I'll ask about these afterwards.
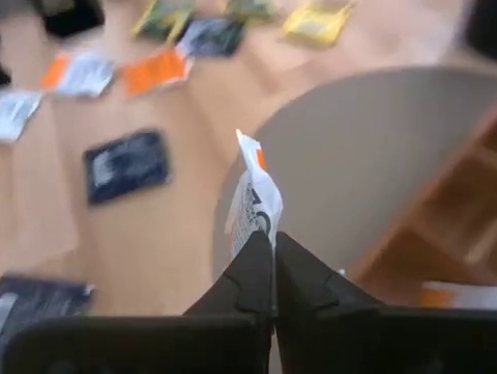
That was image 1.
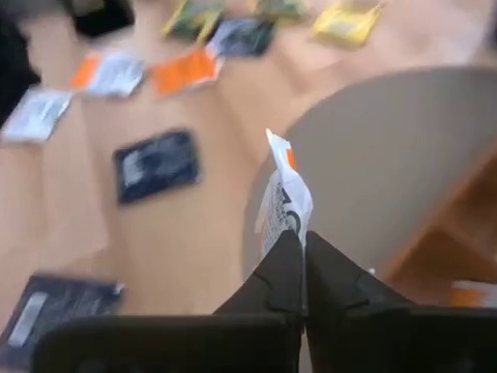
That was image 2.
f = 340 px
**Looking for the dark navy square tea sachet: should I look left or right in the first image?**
Left

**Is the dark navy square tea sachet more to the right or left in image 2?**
Left

